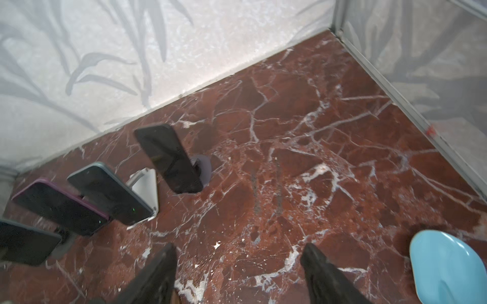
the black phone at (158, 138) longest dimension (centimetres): 14.4
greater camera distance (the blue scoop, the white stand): white stand
